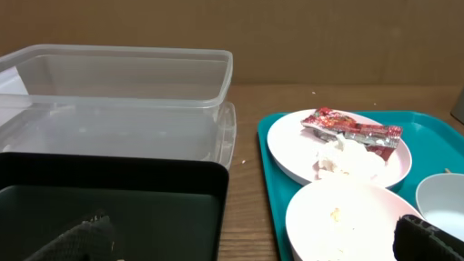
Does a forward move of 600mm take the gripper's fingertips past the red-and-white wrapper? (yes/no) yes
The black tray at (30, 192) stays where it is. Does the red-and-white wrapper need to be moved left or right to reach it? left
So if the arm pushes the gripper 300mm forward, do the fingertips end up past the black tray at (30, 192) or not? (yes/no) yes
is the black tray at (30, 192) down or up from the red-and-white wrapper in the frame down
